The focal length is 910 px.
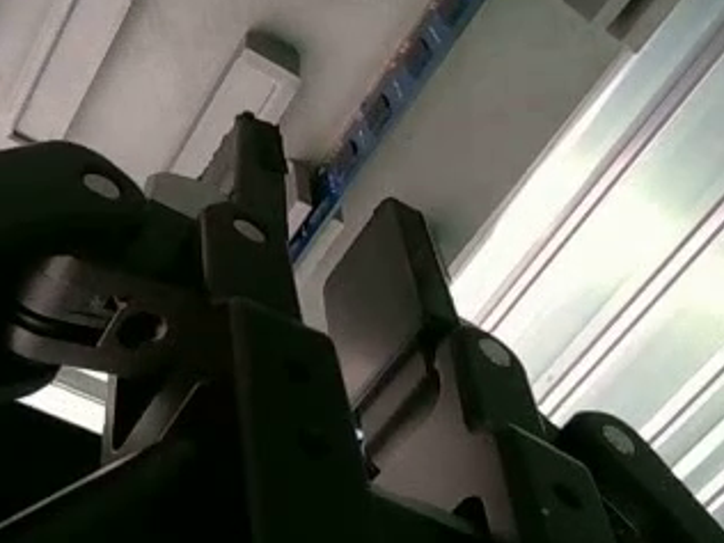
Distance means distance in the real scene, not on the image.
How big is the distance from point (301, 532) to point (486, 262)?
223 mm

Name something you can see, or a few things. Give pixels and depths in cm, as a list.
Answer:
- grey fixture (72,42): 22.5 cm

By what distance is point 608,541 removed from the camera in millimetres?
96

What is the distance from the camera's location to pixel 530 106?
259 millimetres

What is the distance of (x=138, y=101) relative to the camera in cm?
24.5

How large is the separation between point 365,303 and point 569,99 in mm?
131

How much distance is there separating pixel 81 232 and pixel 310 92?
0.15 m

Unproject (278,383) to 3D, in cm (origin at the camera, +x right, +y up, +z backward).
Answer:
(-0.8, -1.1, -9.1)

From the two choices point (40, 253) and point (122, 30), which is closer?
point (40, 253)

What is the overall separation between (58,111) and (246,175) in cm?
12.1

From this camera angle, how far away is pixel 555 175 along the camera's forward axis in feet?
0.91

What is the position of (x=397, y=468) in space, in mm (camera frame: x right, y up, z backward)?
(5, -27, -125)

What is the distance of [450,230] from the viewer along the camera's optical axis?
0.909ft

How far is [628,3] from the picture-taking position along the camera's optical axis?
0.23 metres

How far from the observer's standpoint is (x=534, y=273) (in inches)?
11.63

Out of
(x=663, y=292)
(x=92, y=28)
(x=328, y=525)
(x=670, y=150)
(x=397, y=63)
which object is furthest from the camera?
(x=663, y=292)

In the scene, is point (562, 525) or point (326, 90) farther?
point (326, 90)

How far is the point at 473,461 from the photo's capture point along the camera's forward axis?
0.11m
